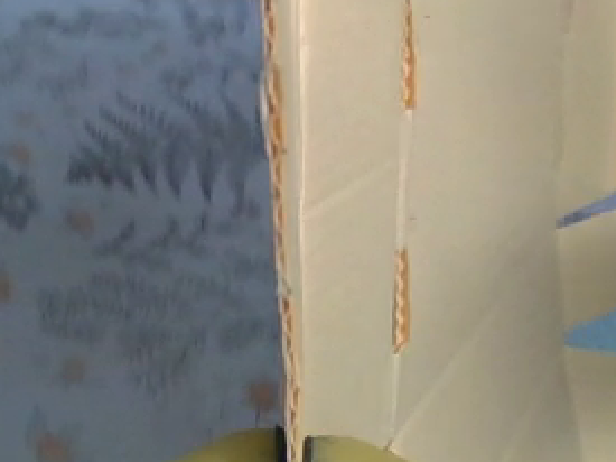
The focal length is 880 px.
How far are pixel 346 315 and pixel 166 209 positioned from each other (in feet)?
1.212

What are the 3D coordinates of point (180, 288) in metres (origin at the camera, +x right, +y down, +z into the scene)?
(-0.066, 0.029, 0.451)

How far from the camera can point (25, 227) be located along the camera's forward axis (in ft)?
1.447

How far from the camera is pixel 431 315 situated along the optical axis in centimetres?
16.8

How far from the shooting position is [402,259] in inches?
5.86

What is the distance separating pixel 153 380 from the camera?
407 millimetres

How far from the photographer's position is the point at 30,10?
57.0 cm

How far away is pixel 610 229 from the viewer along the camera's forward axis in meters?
0.306

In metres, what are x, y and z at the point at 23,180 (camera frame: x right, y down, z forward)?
(-0.153, -0.027, 0.463)

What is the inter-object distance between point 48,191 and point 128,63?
138mm

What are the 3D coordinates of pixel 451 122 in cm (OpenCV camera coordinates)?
(2.6, -2.0, 16.2)

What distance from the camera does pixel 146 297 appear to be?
0.438m

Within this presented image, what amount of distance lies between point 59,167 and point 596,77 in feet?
1.024

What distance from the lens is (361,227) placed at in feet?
0.428

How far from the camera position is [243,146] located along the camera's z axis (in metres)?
0.551

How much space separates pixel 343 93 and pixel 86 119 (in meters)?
0.423

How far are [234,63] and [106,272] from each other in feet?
0.741
